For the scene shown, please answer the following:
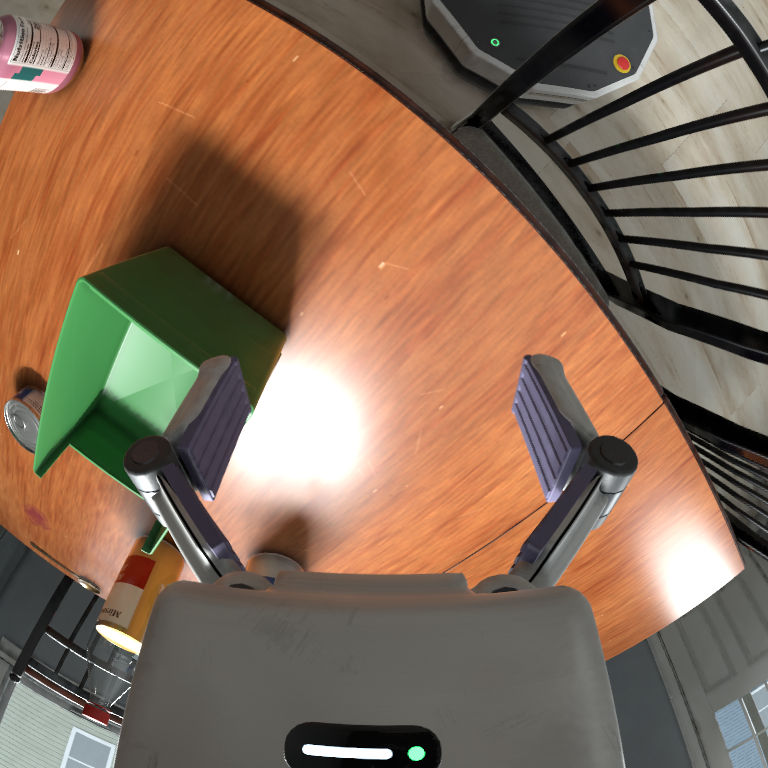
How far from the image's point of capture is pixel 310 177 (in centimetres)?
28.4

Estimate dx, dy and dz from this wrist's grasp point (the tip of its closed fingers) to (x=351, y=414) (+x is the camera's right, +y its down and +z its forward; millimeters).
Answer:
(-31, 31, 255)

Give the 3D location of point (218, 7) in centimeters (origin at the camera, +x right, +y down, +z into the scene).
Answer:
(-13.7, -31.2, 20.3)

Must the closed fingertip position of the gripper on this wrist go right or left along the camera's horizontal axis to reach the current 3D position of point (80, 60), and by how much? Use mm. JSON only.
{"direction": "left", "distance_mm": 276}

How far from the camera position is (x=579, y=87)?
2.001 feet

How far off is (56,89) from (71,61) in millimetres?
33

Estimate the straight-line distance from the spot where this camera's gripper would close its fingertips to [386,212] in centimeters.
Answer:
21.3

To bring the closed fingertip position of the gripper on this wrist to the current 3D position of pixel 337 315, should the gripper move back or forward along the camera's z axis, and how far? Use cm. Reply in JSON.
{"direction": "forward", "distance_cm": 20.6}

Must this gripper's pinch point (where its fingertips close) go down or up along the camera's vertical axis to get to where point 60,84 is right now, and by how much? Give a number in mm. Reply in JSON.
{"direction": "up", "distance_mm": 273}

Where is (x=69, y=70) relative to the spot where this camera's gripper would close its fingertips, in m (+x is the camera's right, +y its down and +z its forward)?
(-0.281, -0.281, 0.058)

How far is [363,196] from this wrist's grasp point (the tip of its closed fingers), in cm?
21.7

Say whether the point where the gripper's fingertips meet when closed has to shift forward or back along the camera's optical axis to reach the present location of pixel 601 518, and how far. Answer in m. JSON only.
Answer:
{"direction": "back", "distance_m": 0.041}

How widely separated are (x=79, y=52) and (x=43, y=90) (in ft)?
0.155

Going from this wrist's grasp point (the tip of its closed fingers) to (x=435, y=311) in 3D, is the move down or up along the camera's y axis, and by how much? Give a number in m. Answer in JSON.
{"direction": "up", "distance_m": 0.063}

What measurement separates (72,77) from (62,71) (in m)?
0.020

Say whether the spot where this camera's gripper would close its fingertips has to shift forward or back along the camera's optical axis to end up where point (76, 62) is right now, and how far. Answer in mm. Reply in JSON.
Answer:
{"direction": "forward", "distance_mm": 59}

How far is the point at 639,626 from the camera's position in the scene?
2.318 ft

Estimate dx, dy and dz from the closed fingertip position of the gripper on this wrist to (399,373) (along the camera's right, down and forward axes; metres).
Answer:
(0.016, -0.009, 0.233)

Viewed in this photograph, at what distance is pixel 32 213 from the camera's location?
0.274 meters

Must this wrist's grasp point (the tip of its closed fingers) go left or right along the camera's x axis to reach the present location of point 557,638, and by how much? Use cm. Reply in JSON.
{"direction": "right", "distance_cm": 2.6}
